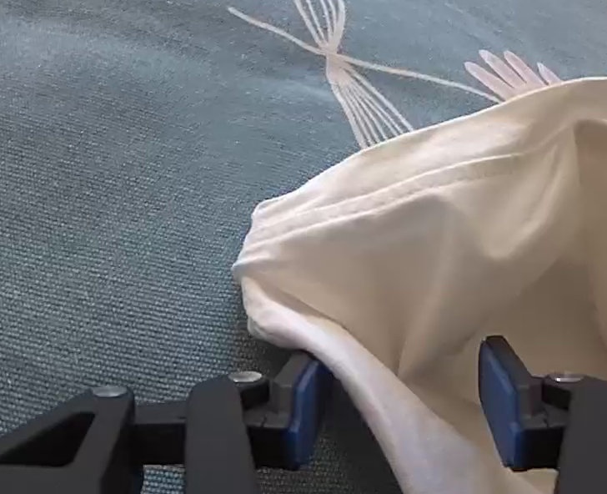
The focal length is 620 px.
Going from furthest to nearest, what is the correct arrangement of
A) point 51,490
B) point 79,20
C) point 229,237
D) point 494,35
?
point 494,35, point 79,20, point 229,237, point 51,490

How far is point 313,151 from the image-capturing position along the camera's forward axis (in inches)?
8.22

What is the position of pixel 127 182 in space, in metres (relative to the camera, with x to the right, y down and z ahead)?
(-0.053, -0.018, 0.178)

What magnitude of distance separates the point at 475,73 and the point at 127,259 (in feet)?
0.63

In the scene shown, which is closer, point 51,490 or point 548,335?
point 51,490

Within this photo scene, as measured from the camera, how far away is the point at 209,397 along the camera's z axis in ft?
0.32

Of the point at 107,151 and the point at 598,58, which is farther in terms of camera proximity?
the point at 598,58

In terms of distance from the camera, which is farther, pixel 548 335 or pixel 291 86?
pixel 291 86

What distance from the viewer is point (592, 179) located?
0.452 ft

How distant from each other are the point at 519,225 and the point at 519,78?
18.7cm

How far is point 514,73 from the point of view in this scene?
295mm

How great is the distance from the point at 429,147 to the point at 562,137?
1.30 inches

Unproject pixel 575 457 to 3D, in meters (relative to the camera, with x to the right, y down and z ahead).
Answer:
(0.035, 0.029, 0.074)

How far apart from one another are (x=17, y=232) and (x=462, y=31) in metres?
0.24

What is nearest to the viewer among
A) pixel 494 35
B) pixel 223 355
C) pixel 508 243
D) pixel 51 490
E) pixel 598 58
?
pixel 51 490

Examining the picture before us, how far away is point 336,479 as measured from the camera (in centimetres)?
15.0

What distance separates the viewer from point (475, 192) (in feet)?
0.46

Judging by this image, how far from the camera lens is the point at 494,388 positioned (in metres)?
0.12

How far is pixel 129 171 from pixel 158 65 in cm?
4.8

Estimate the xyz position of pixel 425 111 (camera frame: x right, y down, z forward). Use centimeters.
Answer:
(4.9, -5.5, 24.6)

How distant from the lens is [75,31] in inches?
8.04

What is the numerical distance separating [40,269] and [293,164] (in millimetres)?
89

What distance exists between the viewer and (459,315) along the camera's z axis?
0.14m
